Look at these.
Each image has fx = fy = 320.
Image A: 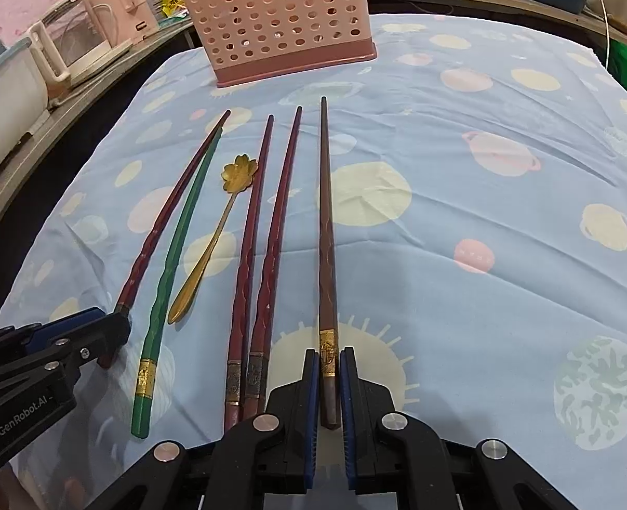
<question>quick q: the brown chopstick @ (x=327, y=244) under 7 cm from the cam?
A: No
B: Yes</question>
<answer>A</answer>
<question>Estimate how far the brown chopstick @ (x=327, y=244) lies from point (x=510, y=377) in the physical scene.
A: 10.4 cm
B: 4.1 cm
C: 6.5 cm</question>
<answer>A</answer>
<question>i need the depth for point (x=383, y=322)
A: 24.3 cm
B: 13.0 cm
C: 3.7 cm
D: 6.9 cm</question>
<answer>B</answer>
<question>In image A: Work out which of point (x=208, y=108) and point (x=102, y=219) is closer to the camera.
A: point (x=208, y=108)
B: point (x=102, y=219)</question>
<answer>B</answer>
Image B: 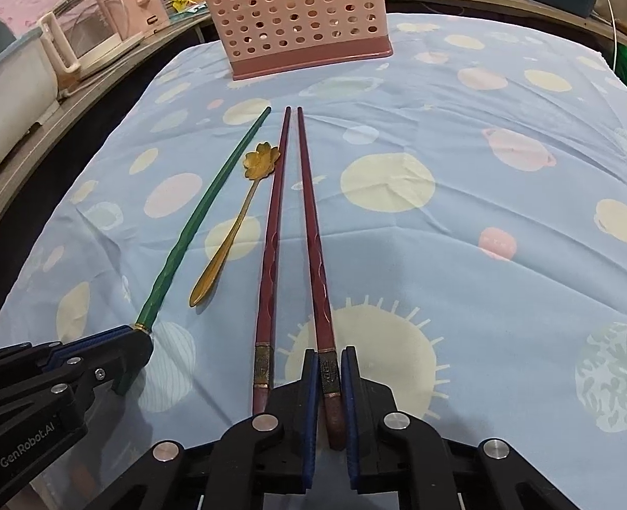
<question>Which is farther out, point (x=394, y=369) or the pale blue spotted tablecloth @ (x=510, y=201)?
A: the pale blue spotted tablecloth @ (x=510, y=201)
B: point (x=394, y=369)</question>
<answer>A</answer>
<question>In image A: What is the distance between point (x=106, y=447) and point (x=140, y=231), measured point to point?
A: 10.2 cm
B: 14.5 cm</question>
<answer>B</answer>
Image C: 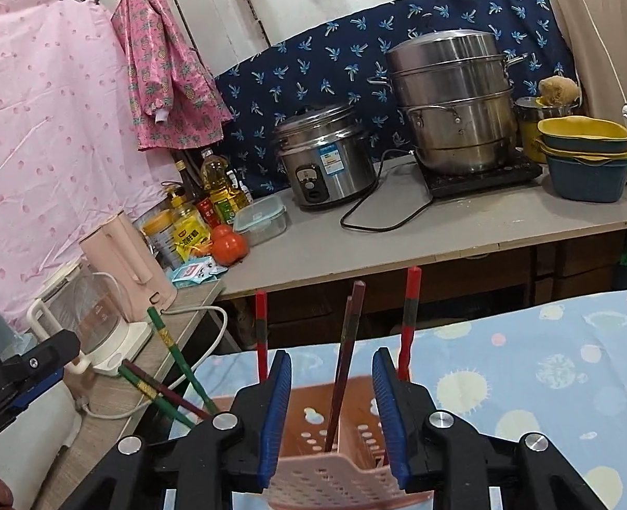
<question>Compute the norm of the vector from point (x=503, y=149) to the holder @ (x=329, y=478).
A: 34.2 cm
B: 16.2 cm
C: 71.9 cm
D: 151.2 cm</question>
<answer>C</answer>
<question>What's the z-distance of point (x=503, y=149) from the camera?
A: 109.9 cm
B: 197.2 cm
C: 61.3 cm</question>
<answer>C</answer>
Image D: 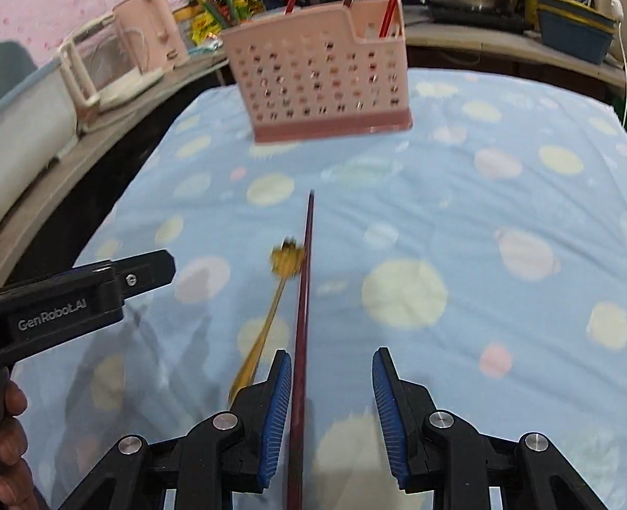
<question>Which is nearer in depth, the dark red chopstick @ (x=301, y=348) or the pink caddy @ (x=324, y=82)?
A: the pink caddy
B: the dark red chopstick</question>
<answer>B</answer>
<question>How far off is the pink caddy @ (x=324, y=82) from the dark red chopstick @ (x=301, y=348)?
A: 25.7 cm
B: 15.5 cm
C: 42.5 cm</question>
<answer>A</answer>
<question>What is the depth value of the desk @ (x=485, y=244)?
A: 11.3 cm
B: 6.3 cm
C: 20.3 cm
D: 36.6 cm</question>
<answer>C</answer>
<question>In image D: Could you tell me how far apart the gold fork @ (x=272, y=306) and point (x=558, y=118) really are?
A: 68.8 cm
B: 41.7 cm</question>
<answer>B</answer>
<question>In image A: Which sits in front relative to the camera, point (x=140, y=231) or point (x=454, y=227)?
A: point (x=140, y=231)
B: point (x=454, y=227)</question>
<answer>B</answer>
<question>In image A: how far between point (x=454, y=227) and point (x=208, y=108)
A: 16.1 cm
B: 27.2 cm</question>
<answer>B</answer>
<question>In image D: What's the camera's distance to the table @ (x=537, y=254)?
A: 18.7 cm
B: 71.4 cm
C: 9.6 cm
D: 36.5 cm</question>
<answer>A</answer>
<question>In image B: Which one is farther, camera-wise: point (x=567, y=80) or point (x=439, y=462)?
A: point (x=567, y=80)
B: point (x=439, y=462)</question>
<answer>A</answer>
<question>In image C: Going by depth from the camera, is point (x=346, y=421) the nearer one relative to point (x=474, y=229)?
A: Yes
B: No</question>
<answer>A</answer>
